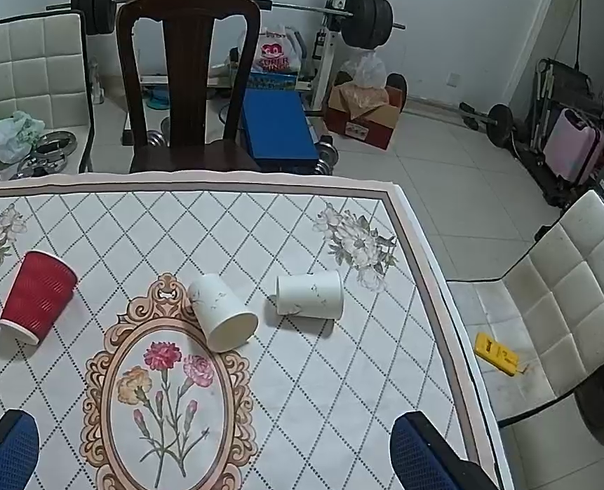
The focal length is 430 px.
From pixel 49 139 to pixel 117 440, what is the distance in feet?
3.836

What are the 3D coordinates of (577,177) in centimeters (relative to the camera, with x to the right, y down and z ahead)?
(189.8, -50.0, 248.5)

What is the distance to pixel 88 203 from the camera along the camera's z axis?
2.283 ft

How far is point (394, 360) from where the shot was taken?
625 mm

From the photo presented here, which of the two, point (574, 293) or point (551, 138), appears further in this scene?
point (551, 138)

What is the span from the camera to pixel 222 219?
0.736 meters

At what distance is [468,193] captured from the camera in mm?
2370

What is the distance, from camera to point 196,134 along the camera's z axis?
1.372 meters

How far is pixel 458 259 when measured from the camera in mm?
1951

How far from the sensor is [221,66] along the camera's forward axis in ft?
7.320

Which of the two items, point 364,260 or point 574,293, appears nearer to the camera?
point 364,260

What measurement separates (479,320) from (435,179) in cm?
138.1

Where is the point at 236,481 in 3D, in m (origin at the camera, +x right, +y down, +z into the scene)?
(-0.069, 0.280, 0.454)

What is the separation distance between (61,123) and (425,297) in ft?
4.304

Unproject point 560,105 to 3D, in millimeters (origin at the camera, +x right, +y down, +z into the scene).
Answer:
(1865, -1004, 2545)

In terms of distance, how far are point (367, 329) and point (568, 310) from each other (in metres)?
0.744

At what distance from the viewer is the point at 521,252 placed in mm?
2147

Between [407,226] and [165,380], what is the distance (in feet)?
1.764

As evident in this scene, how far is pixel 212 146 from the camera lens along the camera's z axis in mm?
1482

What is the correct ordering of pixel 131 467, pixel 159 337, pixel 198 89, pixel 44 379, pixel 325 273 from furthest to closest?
1. pixel 198 89
2. pixel 325 273
3. pixel 159 337
4. pixel 44 379
5. pixel 131 467

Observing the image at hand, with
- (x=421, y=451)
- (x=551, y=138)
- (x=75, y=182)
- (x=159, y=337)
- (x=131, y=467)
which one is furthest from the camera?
(x=551, y=138)

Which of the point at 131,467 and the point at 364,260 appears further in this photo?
the point at 364,260

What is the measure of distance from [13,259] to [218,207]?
364mm
